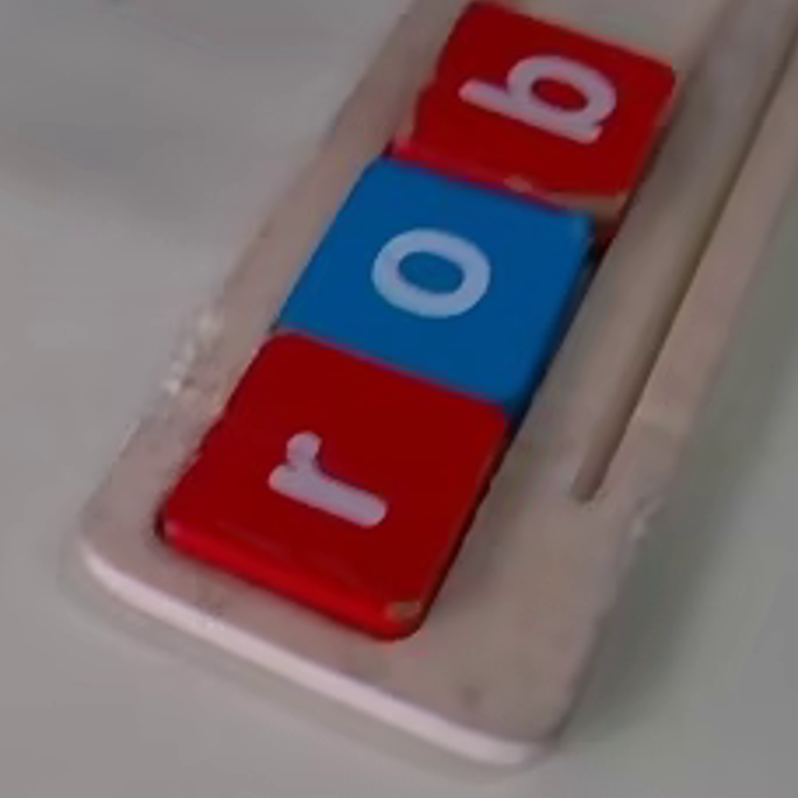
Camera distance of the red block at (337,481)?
roughly 159 mm
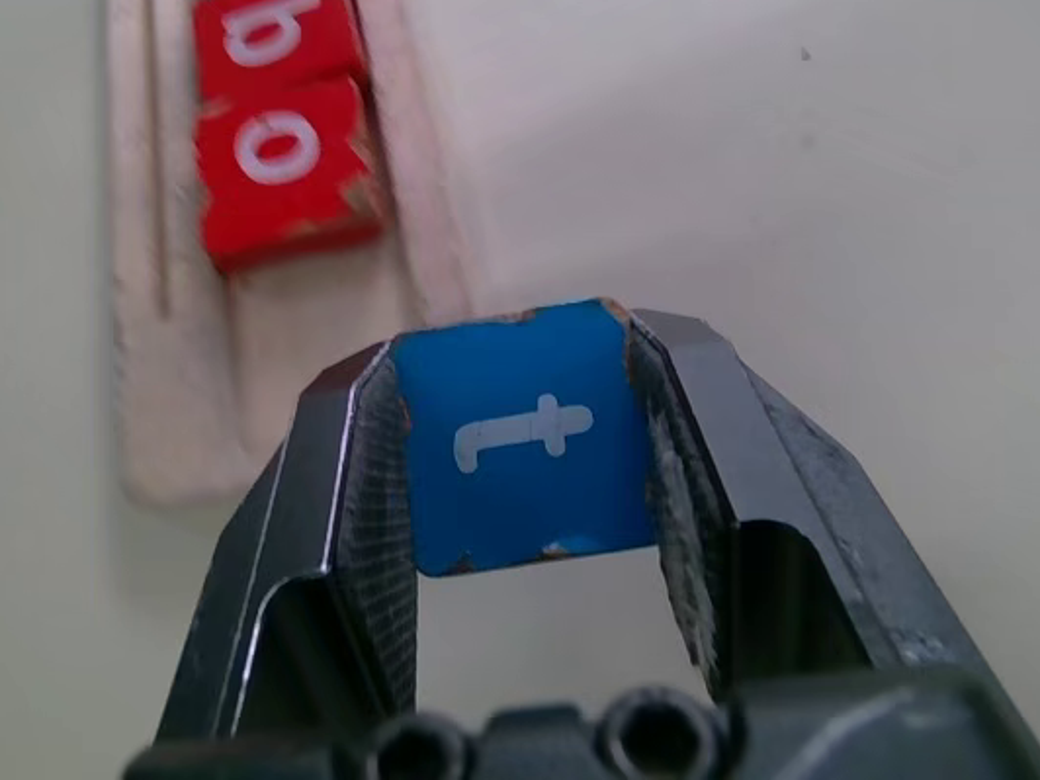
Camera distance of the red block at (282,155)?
roughly 134 mm
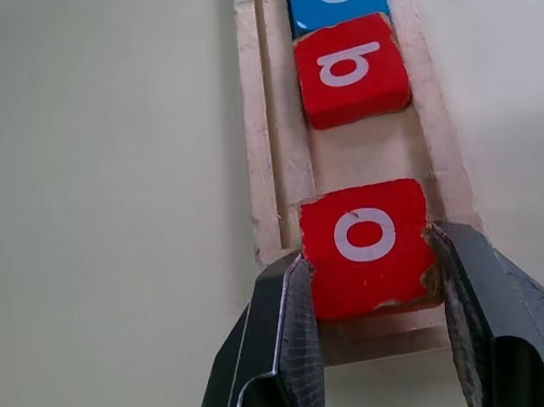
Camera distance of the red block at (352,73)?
roughly 128 mm
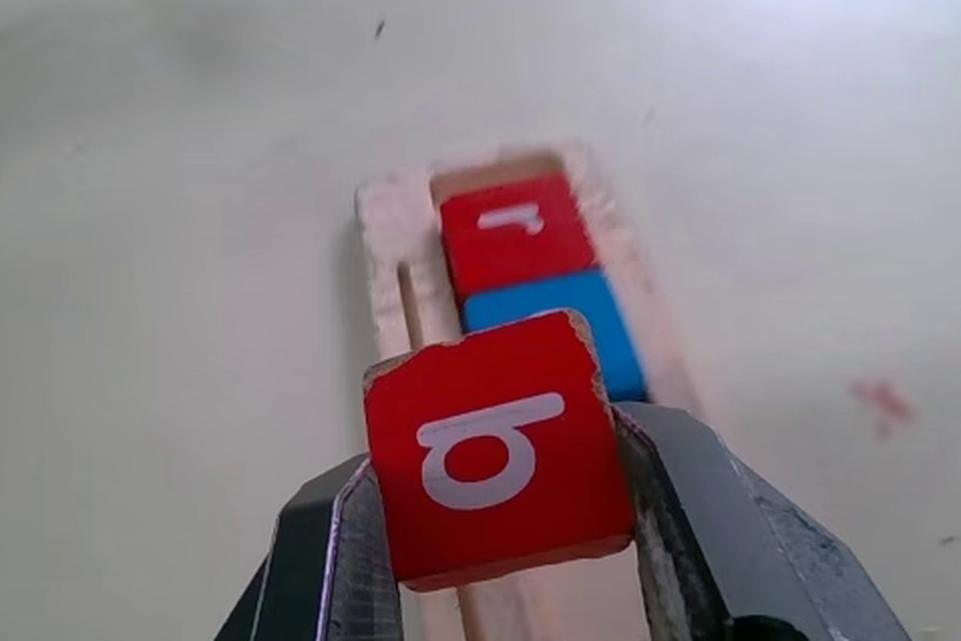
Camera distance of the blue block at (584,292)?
roughly 170 mm
